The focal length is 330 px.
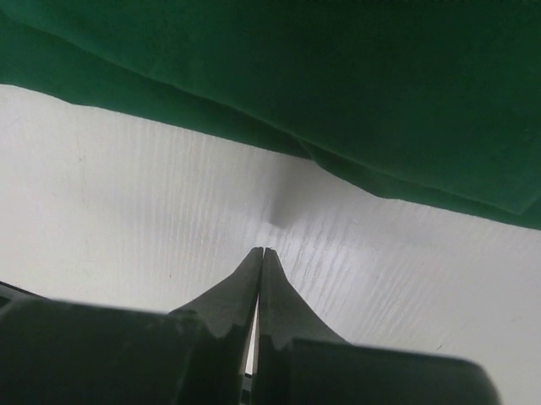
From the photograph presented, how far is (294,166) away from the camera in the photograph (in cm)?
15.8

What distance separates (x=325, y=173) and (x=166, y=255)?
0.109 metres

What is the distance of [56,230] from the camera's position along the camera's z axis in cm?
19.9

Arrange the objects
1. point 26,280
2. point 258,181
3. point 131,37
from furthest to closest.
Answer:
point 26,280 > point 258,181 > point 131,37

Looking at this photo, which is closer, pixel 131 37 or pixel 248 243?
pixel 131 37

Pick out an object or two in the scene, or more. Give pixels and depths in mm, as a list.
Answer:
- green t-shirt [338,75]: 109 mm

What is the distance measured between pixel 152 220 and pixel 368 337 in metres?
0.159

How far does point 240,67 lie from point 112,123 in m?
0.080

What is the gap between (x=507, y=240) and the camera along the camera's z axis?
16.7 cm

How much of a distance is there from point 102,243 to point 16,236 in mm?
57

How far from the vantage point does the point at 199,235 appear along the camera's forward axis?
0.189 m

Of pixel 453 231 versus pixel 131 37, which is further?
pixel 453 231

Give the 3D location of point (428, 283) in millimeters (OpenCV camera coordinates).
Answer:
(90, 42, 190)

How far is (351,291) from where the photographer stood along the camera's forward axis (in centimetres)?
19.9

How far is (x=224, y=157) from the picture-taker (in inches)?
6.29

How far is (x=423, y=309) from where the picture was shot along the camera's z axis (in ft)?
0.660

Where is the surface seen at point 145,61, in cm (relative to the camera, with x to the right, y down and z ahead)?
(-4.7, -5.5, 11.9)

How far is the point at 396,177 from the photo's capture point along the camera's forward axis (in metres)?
0.130
